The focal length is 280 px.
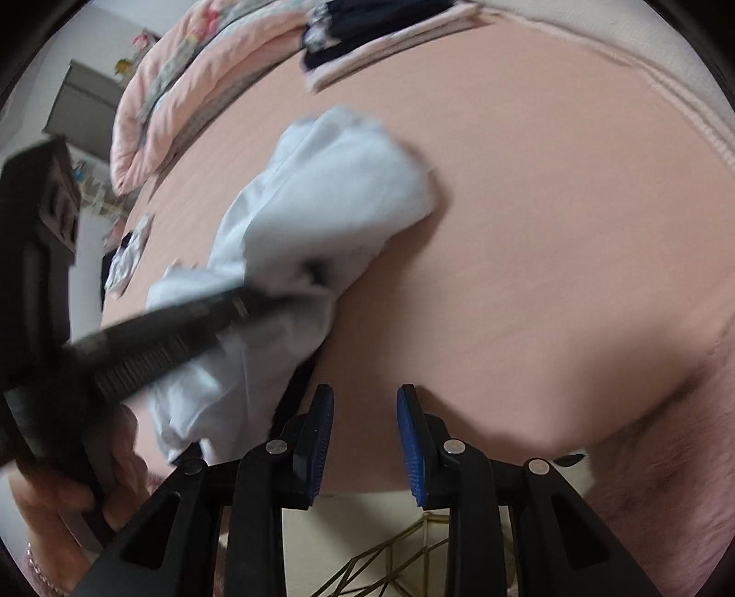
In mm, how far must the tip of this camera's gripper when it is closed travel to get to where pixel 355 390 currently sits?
10

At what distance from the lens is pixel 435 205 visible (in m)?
0.139

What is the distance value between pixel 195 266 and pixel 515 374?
1.069 ft

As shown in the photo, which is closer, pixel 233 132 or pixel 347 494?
pixel 347 494

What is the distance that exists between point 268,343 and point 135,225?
1.146 meters

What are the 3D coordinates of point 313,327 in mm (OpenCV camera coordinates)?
(-26, 5, 139)

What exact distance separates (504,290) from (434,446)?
0.072 meters

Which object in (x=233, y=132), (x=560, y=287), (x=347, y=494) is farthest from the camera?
(x=233, y=132)

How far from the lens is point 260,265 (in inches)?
4.55

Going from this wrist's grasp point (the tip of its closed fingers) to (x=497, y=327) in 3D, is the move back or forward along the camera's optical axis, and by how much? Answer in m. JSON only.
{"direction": "back", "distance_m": 0.021}

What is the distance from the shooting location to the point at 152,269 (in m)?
0.417

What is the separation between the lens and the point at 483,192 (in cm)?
12.6

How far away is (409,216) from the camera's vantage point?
0.131m

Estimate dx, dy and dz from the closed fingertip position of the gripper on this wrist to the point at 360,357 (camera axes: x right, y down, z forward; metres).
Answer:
(-0.004, -0.016, 0.011)

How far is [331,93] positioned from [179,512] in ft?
1.178

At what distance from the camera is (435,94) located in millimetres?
163

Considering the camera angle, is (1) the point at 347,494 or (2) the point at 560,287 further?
(1) the point at 347,494

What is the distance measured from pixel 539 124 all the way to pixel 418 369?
0.159 metres

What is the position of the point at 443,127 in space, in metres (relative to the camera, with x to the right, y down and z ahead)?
(0.050, -0.124, 0.150)

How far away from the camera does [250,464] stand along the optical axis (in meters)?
0.065

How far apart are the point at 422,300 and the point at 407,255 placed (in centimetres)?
2.6

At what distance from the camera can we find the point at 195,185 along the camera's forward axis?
0.400 m

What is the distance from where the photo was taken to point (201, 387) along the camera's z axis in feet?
0.350

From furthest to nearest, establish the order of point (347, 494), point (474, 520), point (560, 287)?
point (347, 494) > point (560, 287) > point (474, 520)

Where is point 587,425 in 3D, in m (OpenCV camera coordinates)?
(0.085, 0.042, 0.079)

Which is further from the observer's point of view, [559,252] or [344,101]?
[344,101]

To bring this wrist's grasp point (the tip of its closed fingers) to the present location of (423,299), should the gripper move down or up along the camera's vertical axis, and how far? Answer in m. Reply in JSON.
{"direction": "up", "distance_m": 0.045}
